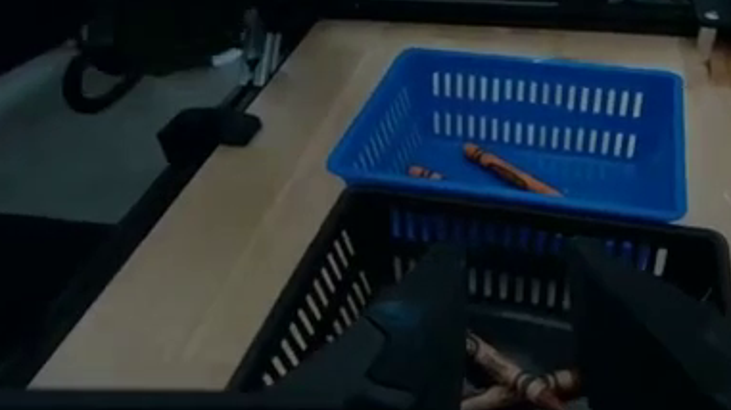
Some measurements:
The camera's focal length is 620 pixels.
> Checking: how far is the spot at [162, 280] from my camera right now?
approx. 0.317 m
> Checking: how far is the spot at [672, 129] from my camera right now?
approx. 0.268 m
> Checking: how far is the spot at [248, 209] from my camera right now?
approx. 0.348 m
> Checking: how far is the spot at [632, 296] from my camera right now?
approx. 0.078 m
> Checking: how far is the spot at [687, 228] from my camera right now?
approx. 0.223 m
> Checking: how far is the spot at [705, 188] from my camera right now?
approx. 0.312 m
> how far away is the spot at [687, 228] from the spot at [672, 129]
approx. 0.065 m
